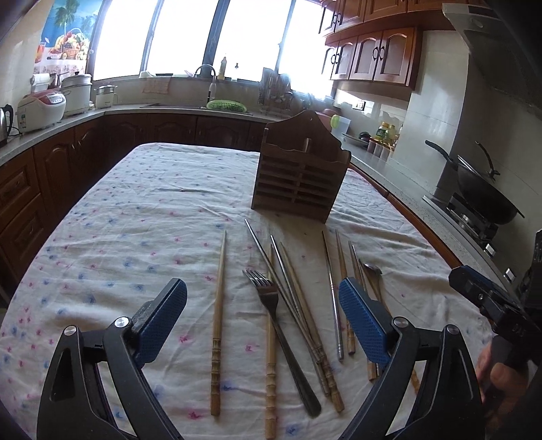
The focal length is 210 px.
The white flowered cloth at (x=136, y=237) has a depth from the camera of 24.1 cm.
The metal fork at (x=274, y=322) has a depth from the camera of 18.8 cm.
The slatted wooden utensil holder at (x=300, y=179) has a depth from the camera of 33.2 cm.
